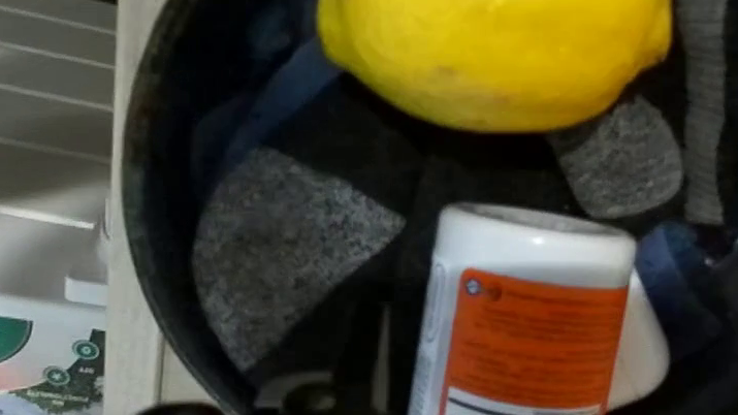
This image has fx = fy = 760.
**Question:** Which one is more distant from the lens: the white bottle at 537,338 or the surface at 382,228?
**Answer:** The surface at 382,228.

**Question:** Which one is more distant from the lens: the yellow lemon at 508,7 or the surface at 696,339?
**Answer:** The surface at 696,339.

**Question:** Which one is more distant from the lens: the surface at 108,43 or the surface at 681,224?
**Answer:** The surface at 108,43.

